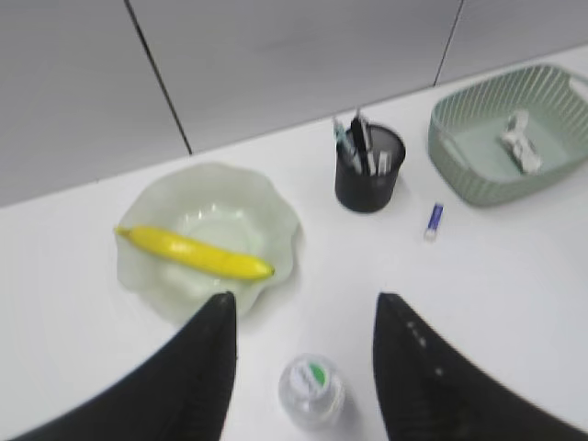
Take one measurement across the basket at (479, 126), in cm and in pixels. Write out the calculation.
True size ≈ 16.0 cm
Edges: (494, 78), (535, 191)
Apparent size = √((535 − 494)² + (191 − 78)²) = 120 px
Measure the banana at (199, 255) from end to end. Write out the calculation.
True size ≈ 18.3 cm
Edges: (115, 230), (270, 276)
Apparent size = √((270 − 115)² + (276 − 230)²) = 162 px
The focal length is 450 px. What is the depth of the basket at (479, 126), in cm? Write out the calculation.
Distance from the camera = focal length × true size / apparent size = 450 × 16.0 / 120 = 60.0 cm
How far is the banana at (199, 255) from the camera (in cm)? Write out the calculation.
Distance from the camera = focal length × true size / apparent size = 450 × 18.3 / 162 = 50.8 cm
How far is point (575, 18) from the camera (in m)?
0.687
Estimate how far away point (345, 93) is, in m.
0.659
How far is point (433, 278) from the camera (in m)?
0.554
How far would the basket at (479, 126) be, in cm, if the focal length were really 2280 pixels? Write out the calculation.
Distance from the camera = focal length × true size / apparent size = 2280 × 16.0 / 120 = 304.0 cm
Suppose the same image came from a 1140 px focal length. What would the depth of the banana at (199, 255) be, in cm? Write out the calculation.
Distance from the camera = focal length × true size / apparent size = 1140 × 18.3 / 162 = 128.8 cm
